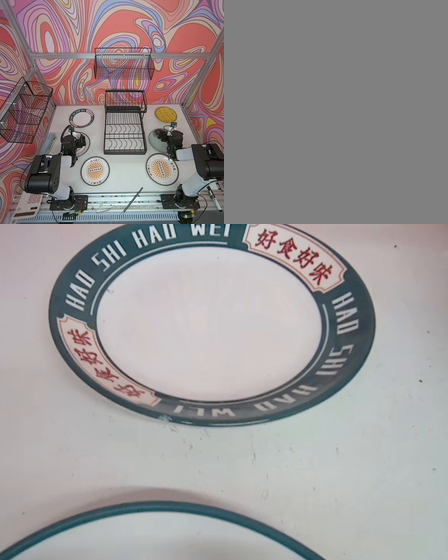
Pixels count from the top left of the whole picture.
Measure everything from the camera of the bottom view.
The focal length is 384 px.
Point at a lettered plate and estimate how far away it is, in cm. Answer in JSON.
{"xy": [209, 322], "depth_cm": 25.5}
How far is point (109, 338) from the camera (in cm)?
24.4
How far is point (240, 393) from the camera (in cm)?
21.9
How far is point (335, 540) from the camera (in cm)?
17.5
